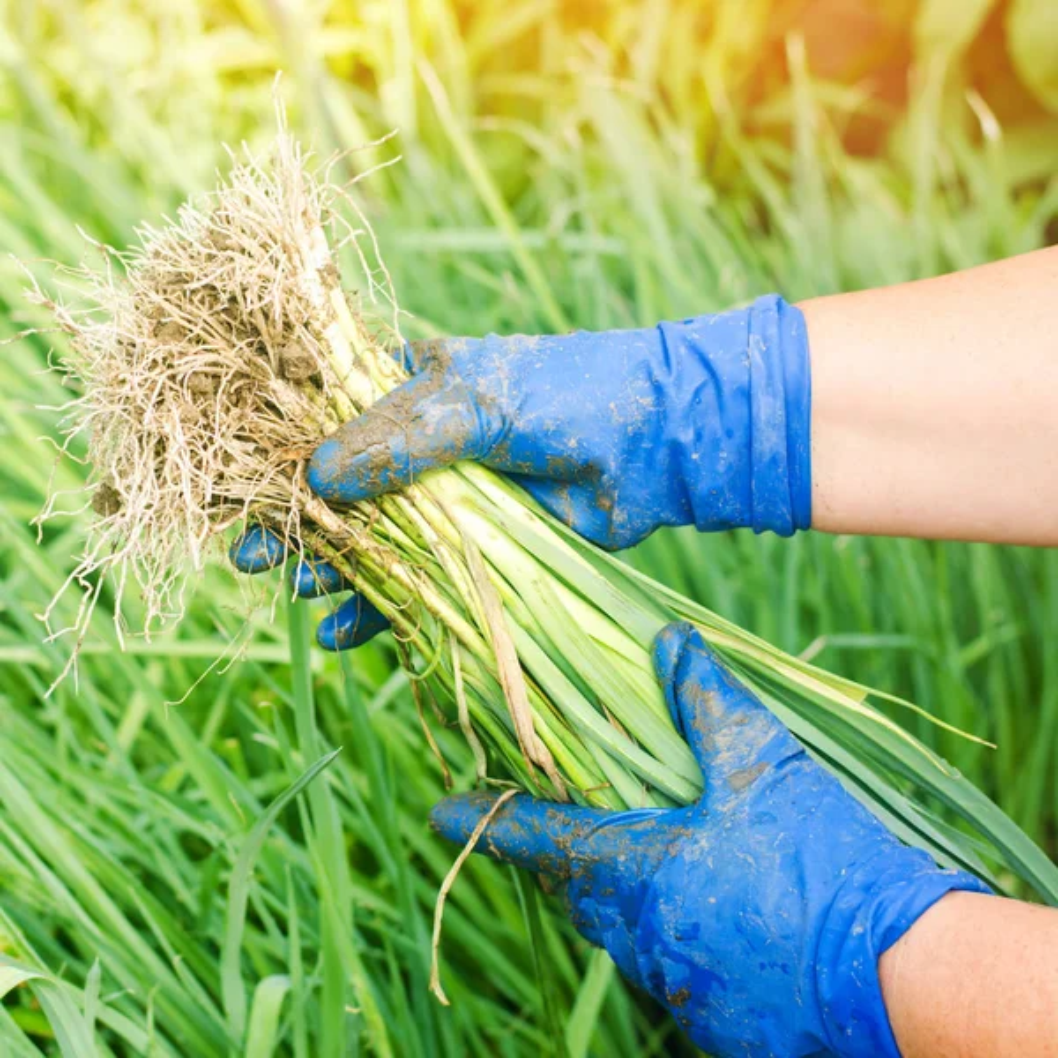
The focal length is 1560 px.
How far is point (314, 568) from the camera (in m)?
0.512
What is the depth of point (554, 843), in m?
0.487
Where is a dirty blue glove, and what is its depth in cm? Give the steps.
Location: (593, 429)
Edges: (233, 551), (804, 402)
Apparent span = sqrt((804 - 233)^2 + (551 - 402)^2) = 590 px
Physical span ≈ 20.0 cm
Depth = focal length * physical span / apparent span = 1560 * 20.0 / 590 = 52.9 cm
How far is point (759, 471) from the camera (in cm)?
53.1
